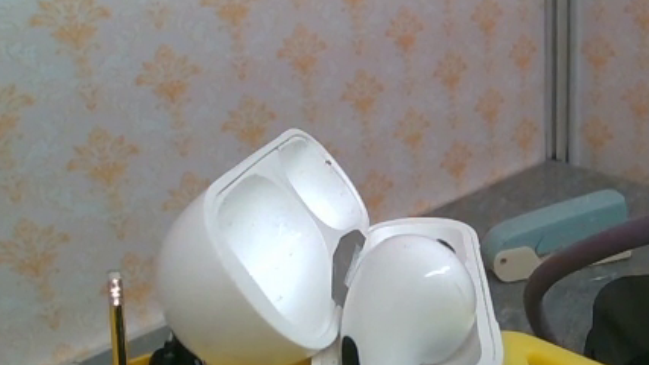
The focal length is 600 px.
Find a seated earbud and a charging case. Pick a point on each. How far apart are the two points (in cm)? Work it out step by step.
Seated earbud: at (411, 301), depth ≈ 7.4 cm
Charging case: at (245, 266), depth ≈ 7.1 cm
Difference across the image ≈ 2.0 cm
Depth difference = 7.4 - 7.1 = 0.3 cm
Total distance = √(difference across the image² + depth difference²) = √(2.0² + 0.3²) = 2.0 cm
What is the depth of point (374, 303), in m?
0.075
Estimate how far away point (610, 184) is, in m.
0.793
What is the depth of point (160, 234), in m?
0.579
